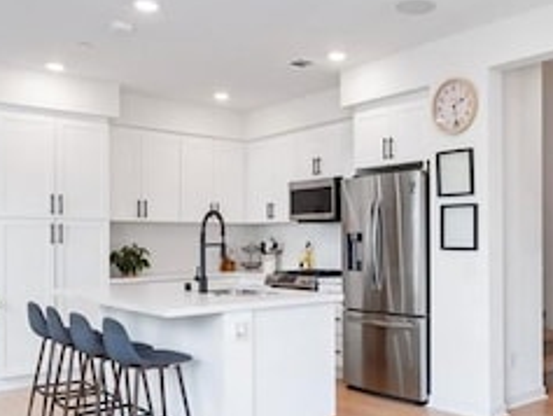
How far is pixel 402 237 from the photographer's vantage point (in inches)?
201

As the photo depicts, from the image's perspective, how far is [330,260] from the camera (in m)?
7.16

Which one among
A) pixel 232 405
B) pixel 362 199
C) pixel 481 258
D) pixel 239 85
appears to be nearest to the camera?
pixel 232 405

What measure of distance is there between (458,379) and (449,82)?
2270 mm

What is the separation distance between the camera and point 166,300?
4.25 meters

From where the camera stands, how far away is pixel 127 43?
536 cm

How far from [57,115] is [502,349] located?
454cm

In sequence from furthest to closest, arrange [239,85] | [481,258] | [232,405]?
[239,85] > [481,258] > [232,405]

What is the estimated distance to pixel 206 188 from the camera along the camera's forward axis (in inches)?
302

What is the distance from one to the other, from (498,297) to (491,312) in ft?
0.45

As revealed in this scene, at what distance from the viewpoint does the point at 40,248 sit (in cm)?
633

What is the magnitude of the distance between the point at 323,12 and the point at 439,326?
8.13 feet

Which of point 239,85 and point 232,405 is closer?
point 232,405

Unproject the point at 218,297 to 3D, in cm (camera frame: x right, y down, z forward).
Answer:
(-34, 59, 429)

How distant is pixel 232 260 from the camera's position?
792cm

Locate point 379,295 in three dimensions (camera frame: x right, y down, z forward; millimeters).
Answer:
(883, 739, 5316)

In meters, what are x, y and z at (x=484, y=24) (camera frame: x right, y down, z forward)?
(1.52, -1.33, 4.50)

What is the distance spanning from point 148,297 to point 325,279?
2363 millimetres

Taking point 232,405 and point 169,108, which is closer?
point 232,405

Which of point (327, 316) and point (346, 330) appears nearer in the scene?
point (327, 316)

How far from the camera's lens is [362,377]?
18.1 feet

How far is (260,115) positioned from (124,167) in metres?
1.64

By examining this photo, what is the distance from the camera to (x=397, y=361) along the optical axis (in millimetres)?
5150
